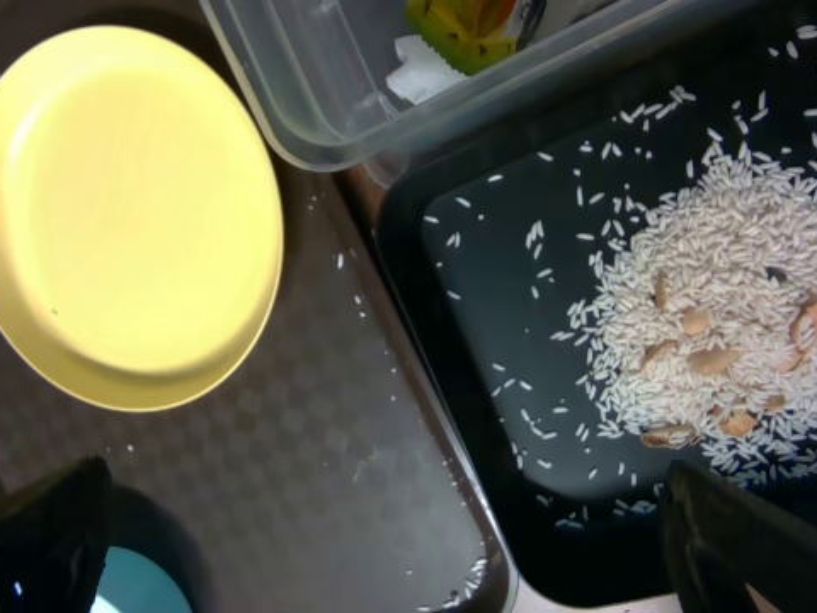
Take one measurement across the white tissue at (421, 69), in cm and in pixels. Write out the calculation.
True span ≈ 2.0 cm
Endpoints: (398, 97), (435, 53)
Apparent span = √((435 − 398)² + (97 − 53)²) = 57 px
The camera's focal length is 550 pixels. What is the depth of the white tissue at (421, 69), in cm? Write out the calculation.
Depth = focal length × true span ÷ apparent span = 550 × 2.0 ÷ 57 = 19.3 cm
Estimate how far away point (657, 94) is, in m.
0.214
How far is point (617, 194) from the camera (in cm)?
22.4
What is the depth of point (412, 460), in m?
0.267
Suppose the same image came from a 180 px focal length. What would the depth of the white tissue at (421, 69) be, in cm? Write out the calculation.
Depth = focal length × true span ÷ apparent span = 180 × 2.0 ÷ 57 = 6.3 cm
